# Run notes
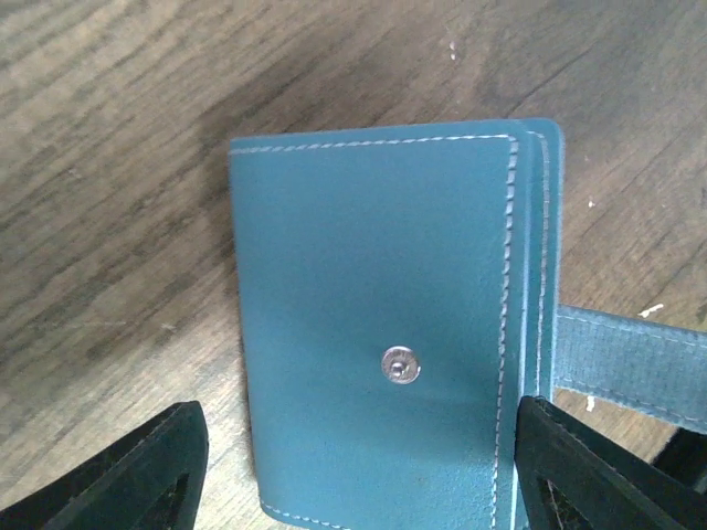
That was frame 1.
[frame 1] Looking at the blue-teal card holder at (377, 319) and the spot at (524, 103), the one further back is the spot at (524, 103).
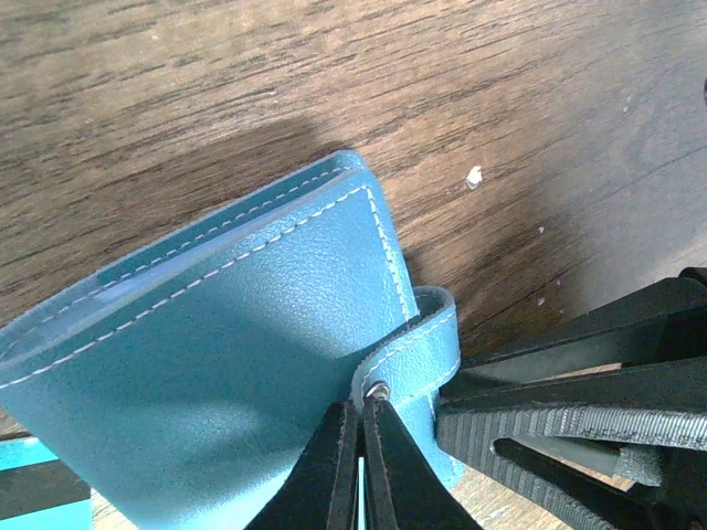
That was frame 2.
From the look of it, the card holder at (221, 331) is 0.08 metres from the camera.
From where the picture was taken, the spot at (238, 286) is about 0.07 metres away.
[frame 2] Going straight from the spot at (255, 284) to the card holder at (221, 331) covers 0.01 metres.
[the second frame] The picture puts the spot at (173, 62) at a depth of 0.08 metres.
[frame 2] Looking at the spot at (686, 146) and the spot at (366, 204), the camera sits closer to the spot at (366, 204).
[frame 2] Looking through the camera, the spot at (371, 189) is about 0.08 metres away.
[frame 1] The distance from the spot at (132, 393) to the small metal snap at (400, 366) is 0.07 metres.
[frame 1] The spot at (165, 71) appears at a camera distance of 0.11 metres.
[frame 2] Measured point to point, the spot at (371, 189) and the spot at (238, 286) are 0.03 metres apart.
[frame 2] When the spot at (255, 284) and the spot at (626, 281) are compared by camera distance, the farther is the spot at (626, 281).
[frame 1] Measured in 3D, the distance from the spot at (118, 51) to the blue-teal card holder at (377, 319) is 0.09 metres.
